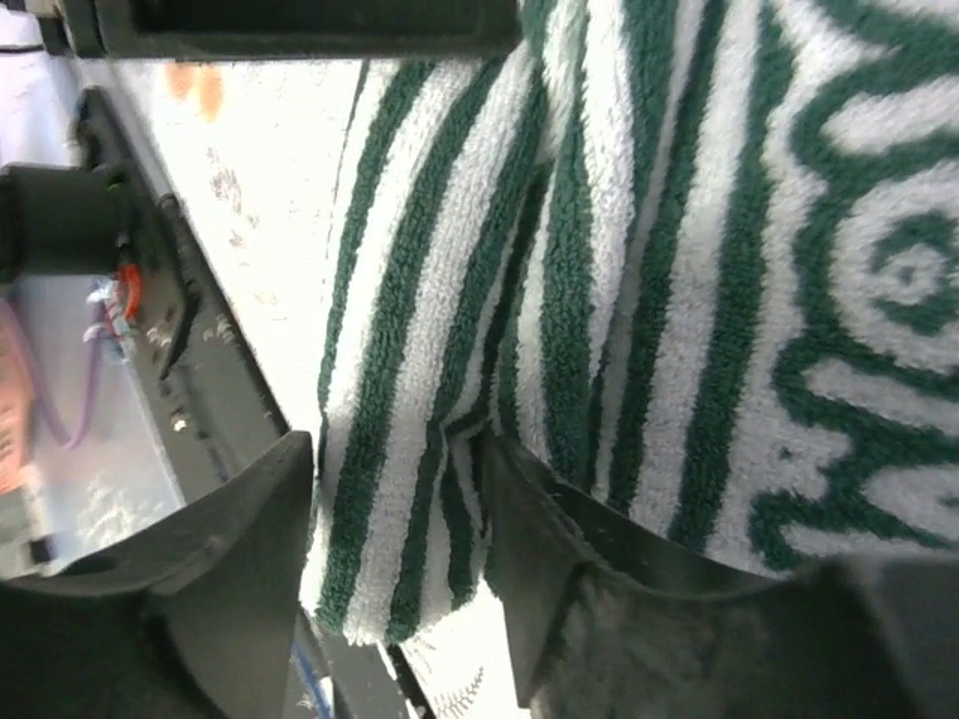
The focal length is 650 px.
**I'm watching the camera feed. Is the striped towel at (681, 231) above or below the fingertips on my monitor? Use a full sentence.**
In the image, the striped towel at (681, 231) is above the fingertips.

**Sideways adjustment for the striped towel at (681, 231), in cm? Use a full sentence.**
Seen from the wrist camera, the striped towel at (681, 231) is offset from the fingertips by 5.3 cm to the right.

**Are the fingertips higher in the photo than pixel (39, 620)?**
Yes.

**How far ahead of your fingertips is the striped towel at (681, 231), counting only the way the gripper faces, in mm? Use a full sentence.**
The axial distance from the jaws to the striped towel at (681, 231) is 16 mm.

